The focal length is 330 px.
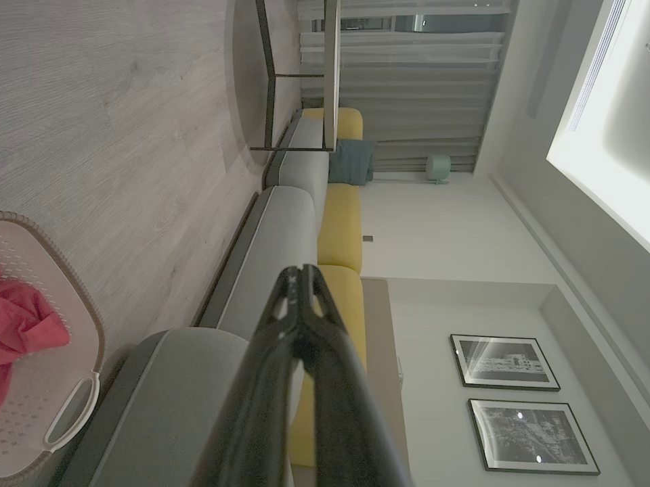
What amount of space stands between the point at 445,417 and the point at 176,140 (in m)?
2.337

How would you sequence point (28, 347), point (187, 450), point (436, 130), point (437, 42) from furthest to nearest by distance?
point (436, 130)
point (437, 42)
point (187, 450)
point (28, 347)

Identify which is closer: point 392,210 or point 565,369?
point 565,369

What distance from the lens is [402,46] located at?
3.653 metres

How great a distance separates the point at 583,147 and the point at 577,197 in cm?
46.4

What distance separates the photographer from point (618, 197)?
2.724m

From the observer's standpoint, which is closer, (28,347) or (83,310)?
(28,347)

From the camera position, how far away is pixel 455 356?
2703 millimetres

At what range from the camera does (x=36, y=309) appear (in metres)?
0.435

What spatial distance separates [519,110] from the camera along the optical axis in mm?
3939

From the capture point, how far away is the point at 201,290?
1.194m

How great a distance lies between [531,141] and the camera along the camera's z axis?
12.473ft

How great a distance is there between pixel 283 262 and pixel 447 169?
3.569 metres

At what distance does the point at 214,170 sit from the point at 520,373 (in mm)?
2672

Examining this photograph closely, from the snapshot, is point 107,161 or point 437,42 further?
point 437,42

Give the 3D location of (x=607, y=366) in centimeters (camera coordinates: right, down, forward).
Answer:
(194.0, 84.8, 231.4)

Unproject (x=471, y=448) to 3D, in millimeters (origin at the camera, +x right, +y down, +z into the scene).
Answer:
(914, 1284, 2110)

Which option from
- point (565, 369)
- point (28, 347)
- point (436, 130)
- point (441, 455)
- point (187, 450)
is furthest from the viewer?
point (436, 130)

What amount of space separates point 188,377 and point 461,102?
170.03 inches

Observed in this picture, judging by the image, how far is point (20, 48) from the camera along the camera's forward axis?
0.470 metres

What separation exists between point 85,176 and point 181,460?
567 millimetres

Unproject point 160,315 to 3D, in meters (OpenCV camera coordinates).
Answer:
(-0.472, 0.206, 0.922)

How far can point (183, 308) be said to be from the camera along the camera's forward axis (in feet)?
3.471
